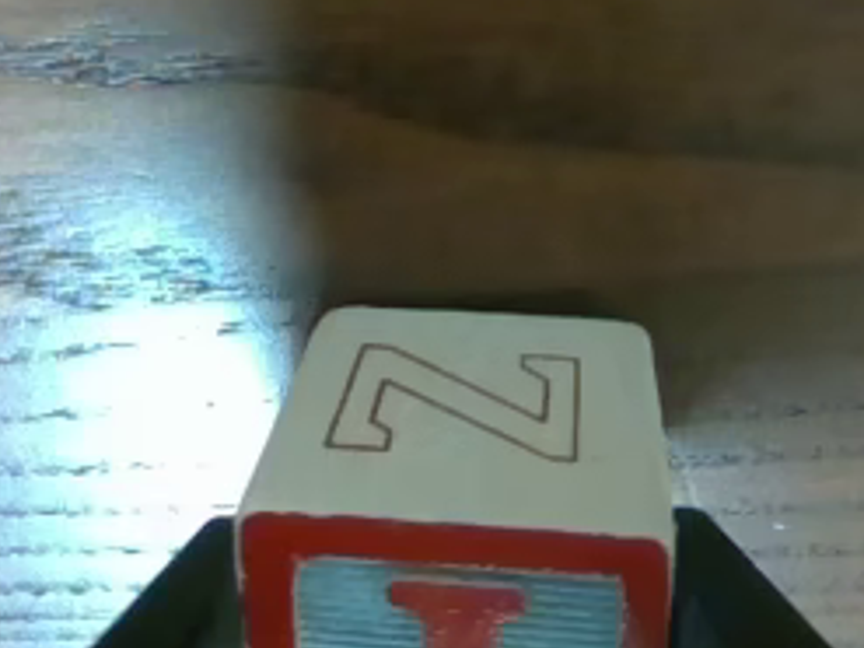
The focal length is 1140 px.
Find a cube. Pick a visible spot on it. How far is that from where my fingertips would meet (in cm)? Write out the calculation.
Where the fingertips would meet: at (435, 601), depth ~ 9.5 cm
Cube: at (459, 499), depth ~ 7.9 cm
Ahead = object depth - fingertip depth = 7.9 - 9.5 = -1.6 cm
Right of the fingertips ~ 0.2 cm
Down from the fingertips ~ -1.3 cm
Distance = sqrt(ahead**2 + right**2 + down**2) = sqrt((-1.6)**2 + 0.2**2 + (-1.3)**2) = 2.1 cm
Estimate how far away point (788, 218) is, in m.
0.102
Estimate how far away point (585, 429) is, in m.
0.087
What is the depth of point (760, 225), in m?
0.102
